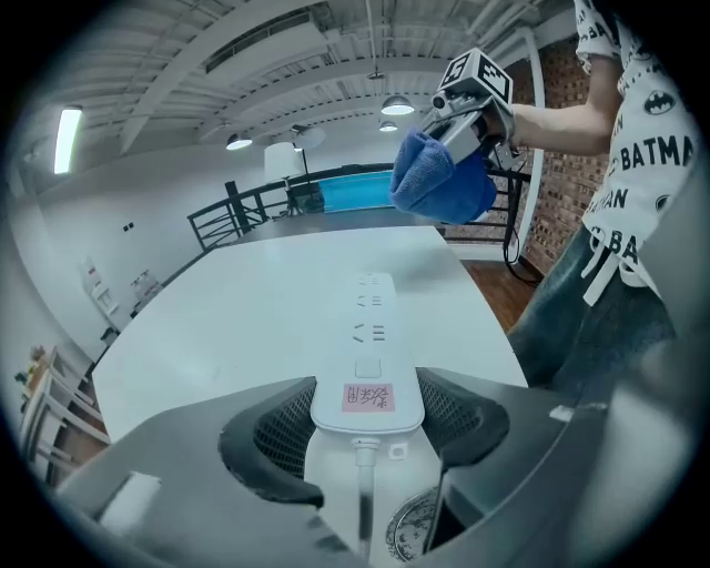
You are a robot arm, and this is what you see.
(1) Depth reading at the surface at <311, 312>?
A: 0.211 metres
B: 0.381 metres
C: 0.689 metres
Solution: A
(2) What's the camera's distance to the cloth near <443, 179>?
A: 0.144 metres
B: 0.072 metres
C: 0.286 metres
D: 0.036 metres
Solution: A
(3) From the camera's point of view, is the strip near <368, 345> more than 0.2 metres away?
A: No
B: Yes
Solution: A
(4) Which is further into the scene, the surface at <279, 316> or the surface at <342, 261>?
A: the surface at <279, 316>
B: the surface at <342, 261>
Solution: B
